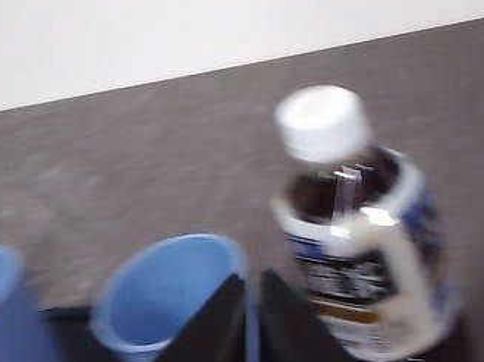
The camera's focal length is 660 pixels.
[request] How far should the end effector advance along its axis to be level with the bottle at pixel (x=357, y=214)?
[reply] 13.2 centimeters
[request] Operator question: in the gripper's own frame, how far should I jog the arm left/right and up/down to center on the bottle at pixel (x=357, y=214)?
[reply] right 4.3 centimeters, then down 5.4 centimeters
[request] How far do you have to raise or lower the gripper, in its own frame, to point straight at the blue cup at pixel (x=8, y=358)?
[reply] down 20.0 centimeters
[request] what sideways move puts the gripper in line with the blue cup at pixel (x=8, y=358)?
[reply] left 14.7 centimeters
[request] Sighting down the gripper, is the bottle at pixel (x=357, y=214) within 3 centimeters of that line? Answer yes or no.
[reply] no
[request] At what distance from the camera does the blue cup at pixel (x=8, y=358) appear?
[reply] 40.4 centimeters
